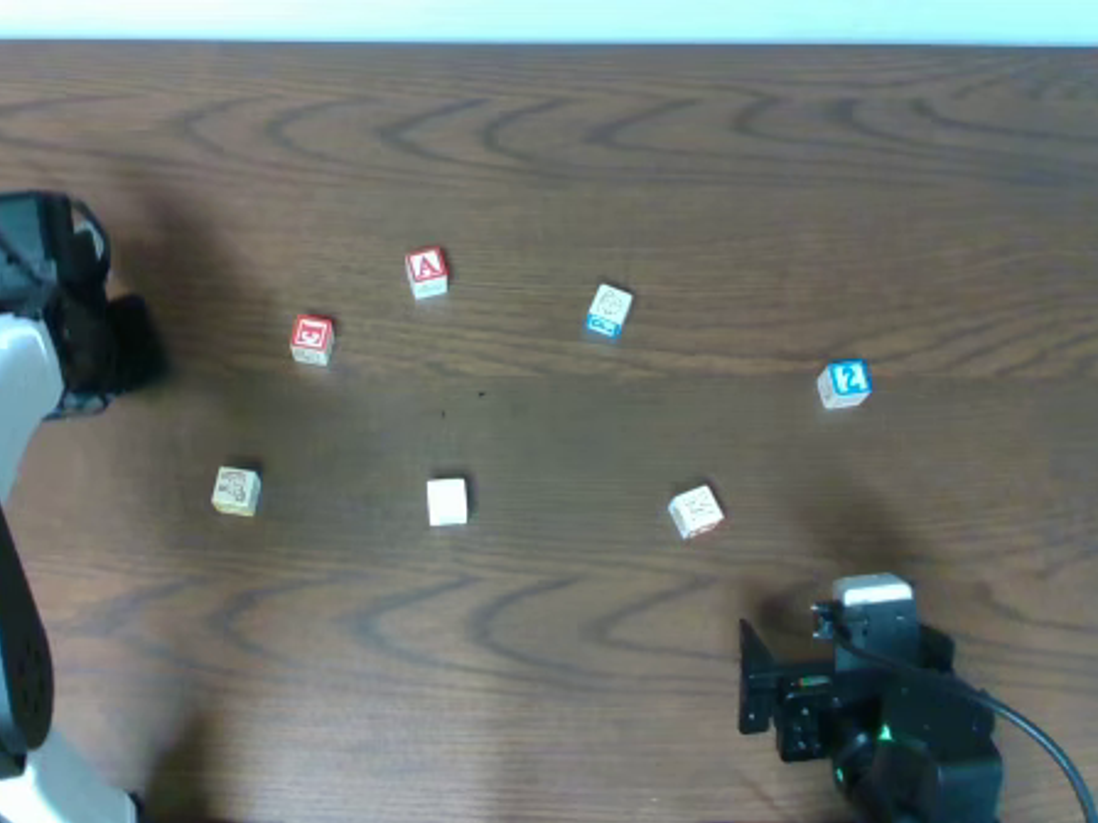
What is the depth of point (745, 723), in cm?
76.7
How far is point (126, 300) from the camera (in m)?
0.830
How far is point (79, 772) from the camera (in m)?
0.630
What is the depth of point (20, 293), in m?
0.660
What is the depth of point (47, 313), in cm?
64.5
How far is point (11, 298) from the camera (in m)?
0.655
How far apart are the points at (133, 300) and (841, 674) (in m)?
0.560
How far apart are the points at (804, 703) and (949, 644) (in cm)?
10.9
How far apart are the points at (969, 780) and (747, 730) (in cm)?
20.2
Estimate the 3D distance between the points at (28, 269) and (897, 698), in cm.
57.9
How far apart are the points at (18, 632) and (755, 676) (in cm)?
46.1
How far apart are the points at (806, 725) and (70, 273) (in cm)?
56.7
